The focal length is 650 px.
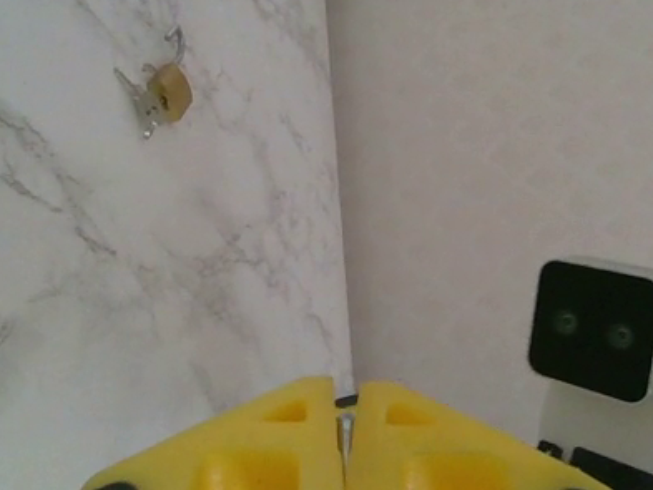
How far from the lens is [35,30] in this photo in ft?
0.83

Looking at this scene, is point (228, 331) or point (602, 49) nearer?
point (228, 331)

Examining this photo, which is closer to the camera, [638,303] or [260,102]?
[638,303]

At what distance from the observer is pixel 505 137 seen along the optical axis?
0.75m

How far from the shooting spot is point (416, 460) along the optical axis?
72 mm

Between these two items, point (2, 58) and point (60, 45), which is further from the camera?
point (60, 45)

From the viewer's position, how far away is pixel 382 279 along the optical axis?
762mm

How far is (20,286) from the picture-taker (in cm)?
23.2

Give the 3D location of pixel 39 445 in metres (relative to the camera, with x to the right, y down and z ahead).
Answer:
(-0.101, 0.071, 0.233)

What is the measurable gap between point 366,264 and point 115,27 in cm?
50.0

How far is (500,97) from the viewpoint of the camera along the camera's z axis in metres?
0.76

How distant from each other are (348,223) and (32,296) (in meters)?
0.56

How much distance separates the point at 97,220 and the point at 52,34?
0.08 meters

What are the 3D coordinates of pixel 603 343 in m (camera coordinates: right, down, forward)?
(0.089, 0.031, 0.207)

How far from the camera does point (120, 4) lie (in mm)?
316

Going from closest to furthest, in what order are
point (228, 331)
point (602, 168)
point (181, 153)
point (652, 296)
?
point (652, 296) < point (181, 153) < point (228, 331) < point (602, 168)

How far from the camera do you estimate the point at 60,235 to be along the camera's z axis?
0.841 ft

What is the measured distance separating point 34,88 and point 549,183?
0.61 m

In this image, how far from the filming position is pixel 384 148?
0.79 meters

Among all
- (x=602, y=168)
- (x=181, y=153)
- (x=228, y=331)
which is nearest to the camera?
(x=181, y=153)

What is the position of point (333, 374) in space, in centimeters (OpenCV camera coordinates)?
(0.7, 12.3, 62.8)

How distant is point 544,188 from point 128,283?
1.820 feet

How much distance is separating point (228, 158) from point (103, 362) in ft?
0.63
